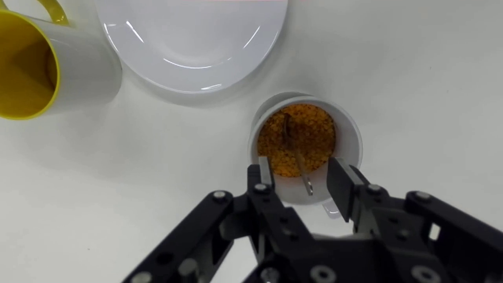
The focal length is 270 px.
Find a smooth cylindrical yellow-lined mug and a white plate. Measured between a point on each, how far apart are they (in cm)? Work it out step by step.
Smooth cylindrical yellow-lined mug: pixel (61, 70), depth ≈ 20.8 cm
White plate: pixel (193, 43), depth ≈ 28.4 cm
Difference in the image plane ≈ 9.8 cm
Depth difference = 28.4 − 20.8 = 7.6 cm
Straight-line distance = √(difference in the image plane² + depth difference²) = √(9.8² + 7.6²) = 12.4 cm
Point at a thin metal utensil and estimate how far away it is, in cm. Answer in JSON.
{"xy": [287, 138], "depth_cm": 25.3}
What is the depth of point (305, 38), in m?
0.282
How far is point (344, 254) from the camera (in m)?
0.085
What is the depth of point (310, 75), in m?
0.290
